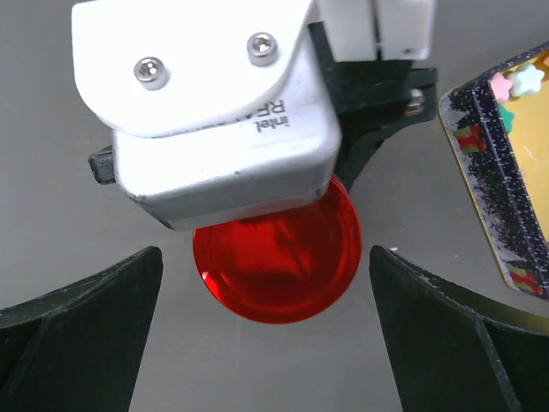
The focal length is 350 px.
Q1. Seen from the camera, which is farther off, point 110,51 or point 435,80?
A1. Point 435,80

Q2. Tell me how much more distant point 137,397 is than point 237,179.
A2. ~7.8 inches

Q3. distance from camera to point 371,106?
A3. ~2.5 inches

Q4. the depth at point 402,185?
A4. ~10.4 inches

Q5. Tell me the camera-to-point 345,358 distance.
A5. ~10.6 inches

